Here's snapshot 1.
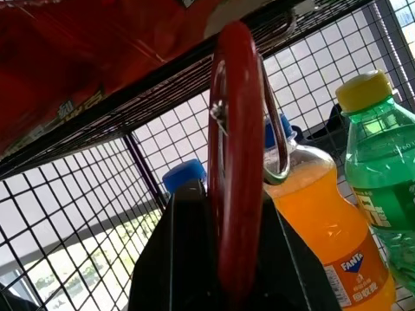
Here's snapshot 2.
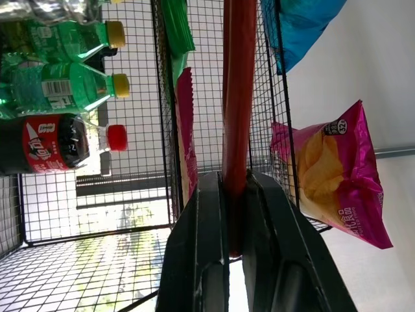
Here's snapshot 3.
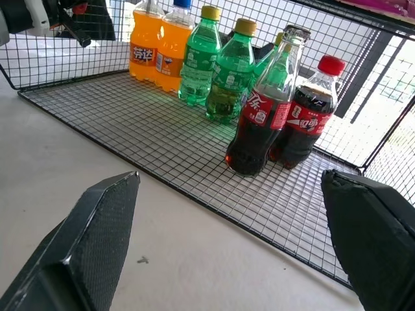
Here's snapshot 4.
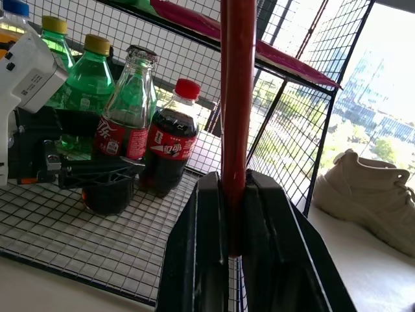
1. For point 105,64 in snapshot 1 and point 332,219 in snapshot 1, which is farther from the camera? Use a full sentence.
Between point 332,219 in snapshot 1 and point 105,64 in snapshot 1, the one that lies farther from the camera is point 332,219 in snapshot 1.
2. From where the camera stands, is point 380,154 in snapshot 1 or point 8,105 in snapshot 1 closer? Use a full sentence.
Weighing point 380,154 in snapshot 1 against point 8,105 in snapshot 1 for camera distance, the nearer is point 8,105 in snapshot 1.
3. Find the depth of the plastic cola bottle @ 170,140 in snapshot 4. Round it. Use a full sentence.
As far as I can tell, the plastic cola bottle @ 170,140 in snapshot 4 is 0.30 m from the camera.
